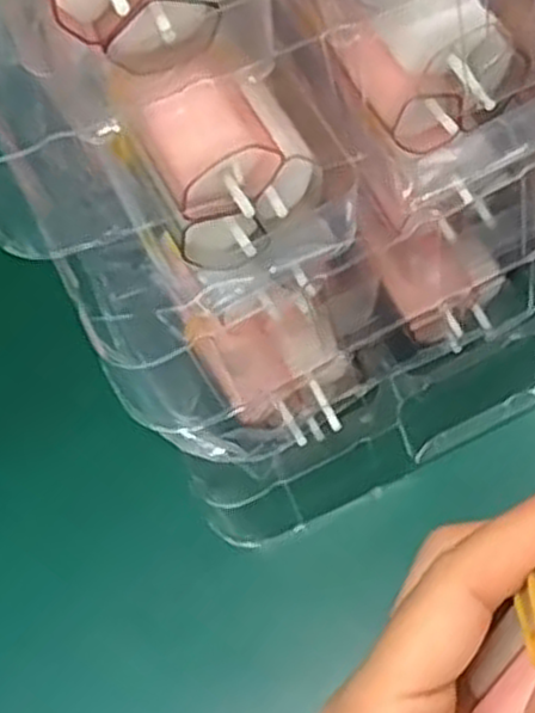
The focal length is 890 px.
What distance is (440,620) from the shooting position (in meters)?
0.18

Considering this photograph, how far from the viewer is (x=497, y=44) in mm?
190

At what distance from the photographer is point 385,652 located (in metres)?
0.18

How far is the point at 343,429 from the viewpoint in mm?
236

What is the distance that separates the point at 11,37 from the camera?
0.19 metres

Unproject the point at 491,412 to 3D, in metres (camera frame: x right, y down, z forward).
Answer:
(0.066, 0.017, 0.256)

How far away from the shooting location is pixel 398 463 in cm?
25.1

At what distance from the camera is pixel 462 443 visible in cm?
25.7

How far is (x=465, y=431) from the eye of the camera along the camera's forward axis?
0.840 ft

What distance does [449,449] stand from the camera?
0.26m
